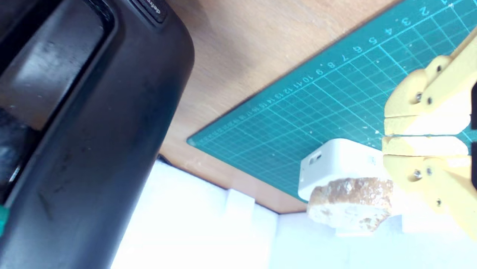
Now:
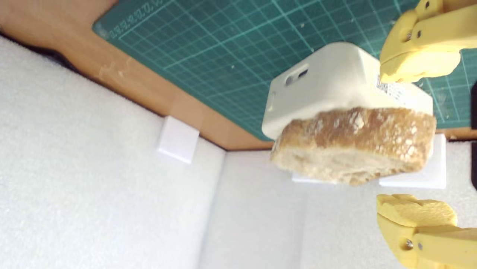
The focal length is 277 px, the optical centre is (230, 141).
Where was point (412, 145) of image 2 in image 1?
[381, 198]
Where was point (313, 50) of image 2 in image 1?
[322, 143]
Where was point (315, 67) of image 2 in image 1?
[325, 153]
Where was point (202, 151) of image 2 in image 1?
[259, 214]
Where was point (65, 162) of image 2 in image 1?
[164, 228]
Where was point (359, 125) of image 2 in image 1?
[349, 189]
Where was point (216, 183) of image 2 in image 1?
[272, 242]
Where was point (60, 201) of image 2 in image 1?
[162, 257]
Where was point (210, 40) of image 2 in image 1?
[257, 142]
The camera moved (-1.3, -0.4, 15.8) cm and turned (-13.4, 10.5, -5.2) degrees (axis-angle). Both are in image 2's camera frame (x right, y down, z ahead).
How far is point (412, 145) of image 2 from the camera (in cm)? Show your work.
Match in image 1: (381, 198)
Lens distortion: small
Corrected for the turn = (381, 198) rotated by (13.4, -10.5, 5.2) degrees = (315, 141)
Parallax in x = 315 - 412 = -97 px
Pixels from centre = 315 - 230 = 85 px
Depth = (focal length · move right - pixels from centre · move ahead) / parallax = (277 · (-1.3) - 85 · 15.8) / (-97) = (-360.1 - 1343) / (-97) = -1703.1 / (-97) = 17.6 cm
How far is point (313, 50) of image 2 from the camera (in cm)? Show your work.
Match in image 1: (322, 143)
Lens distortion: small
Corrected for the turn = (322, 143) rotated by (13.4, -10.5, 5.2) degrees = (272, 84)
Parallax in x = 272 - 313 = -41 px
Pixels from centre = 272 - 230 = 42 px
Depth = (focal length · move right - pixels from centre · move ahead) / parallax = (277 · (-1.3) - 42 · 15.8) / (-41) = (-360.1 - 663.6) / (-41) = -1023.7 / (-41) = 25.0 cm
